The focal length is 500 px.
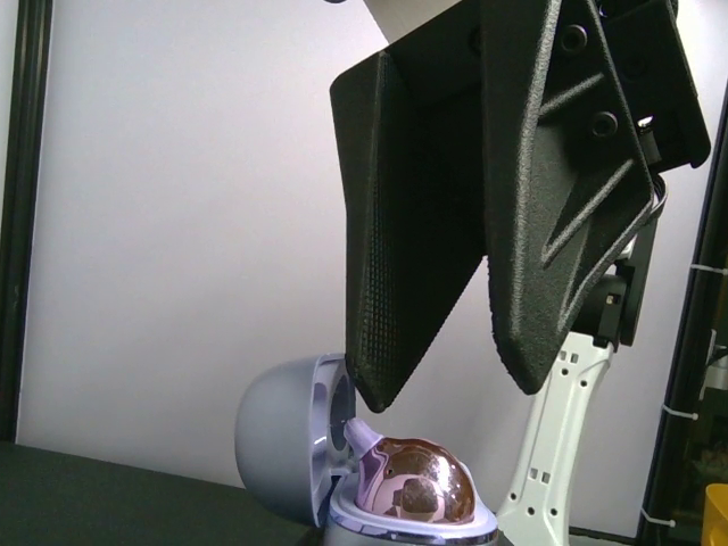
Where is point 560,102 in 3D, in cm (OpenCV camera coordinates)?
(4.6, -4.0, 11.3)

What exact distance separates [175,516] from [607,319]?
577mm

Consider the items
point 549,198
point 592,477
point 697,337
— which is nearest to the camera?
point 549,198

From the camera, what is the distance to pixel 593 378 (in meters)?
0.41

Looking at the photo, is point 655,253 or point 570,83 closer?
point 570,83

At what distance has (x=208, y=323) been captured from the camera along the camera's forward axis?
748 millimetres

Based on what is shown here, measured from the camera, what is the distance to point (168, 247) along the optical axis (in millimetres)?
752

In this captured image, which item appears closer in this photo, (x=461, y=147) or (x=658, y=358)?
(x=461, y=147)

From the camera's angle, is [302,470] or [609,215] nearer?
[302,470]

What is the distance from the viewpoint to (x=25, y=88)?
756 millimetres

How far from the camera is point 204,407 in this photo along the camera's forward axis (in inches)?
29.70

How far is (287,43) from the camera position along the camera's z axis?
27.76 inches

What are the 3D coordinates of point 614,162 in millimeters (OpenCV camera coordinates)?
(62, -27, 117)

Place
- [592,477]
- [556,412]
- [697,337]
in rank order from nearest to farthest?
[556,412], [697,337], [592,477]

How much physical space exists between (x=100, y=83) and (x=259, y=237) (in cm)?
32.9

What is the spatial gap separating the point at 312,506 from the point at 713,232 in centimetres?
72.5

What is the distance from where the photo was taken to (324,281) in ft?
2.36

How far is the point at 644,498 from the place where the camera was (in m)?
0.68

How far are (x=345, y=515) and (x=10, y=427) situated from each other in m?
0.93

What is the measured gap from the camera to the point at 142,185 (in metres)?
0.75

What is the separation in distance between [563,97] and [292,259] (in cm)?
62.9

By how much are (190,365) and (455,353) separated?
0.39m

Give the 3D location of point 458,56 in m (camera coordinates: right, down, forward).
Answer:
(0.025, -0.056, 0.127)
